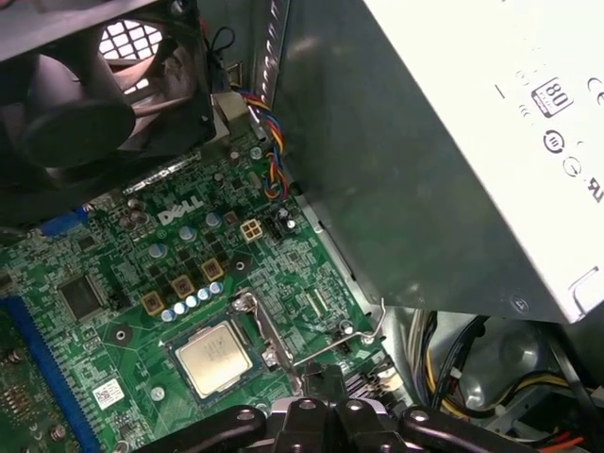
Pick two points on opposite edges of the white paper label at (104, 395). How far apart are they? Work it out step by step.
Physical size ≈ 1.4 cm
Opposite edges: (96, 400), (120, 387)
Apparent size = √((120 - 96)² + (400 - 387)²) = 27 px
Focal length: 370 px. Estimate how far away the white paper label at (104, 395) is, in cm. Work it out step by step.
Distance from the camera = focal length × physical size / apparent size = 370 × 1.4 / 27 = 19.2 cm
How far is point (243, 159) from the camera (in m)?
0.232
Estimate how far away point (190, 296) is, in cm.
20.6
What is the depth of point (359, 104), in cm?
12.7
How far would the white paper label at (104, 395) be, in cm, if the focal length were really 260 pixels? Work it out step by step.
Distance from the camera = focal length × physical size / apparent size = 260 × 1.4 / 27 = 13.5 cm
